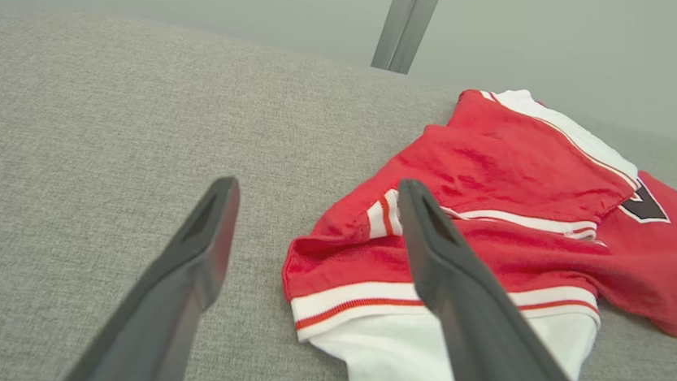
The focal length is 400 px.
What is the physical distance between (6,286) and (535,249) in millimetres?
259

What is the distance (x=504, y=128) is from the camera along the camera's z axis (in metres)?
0.313

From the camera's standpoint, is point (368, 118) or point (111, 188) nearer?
point (111, 188)

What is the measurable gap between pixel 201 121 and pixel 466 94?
9.02 inches

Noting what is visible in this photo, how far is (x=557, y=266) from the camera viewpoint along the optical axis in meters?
0.222

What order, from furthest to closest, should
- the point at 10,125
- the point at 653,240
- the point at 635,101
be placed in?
the point at 635,101, the point at 653,240, the point at 10,125

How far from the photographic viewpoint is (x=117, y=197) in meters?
0.199

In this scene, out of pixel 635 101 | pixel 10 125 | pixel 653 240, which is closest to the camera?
pixel 10 125

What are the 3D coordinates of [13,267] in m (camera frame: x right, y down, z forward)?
(-0.142, 0.034, 0.160)

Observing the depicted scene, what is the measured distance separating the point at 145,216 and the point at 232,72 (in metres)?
0.176

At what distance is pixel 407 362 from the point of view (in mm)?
169

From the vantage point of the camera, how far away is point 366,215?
191 millimetres

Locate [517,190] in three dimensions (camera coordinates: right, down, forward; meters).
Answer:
(0.120, -0.001, 0.273)

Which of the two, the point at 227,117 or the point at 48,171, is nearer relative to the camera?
the point at 48,171

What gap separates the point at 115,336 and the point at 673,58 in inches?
39.86

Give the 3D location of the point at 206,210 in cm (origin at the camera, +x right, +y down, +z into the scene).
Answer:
(-3.0, 0.4, 8.7)

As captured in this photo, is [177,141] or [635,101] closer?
[177,141]

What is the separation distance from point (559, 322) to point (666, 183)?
0.967 ft

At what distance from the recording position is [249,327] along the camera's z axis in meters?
0.173

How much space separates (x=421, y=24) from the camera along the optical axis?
2.288ft

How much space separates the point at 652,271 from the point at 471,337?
0.215 metres

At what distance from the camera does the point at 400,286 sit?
19.6 cm

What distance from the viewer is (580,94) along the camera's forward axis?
0.803m
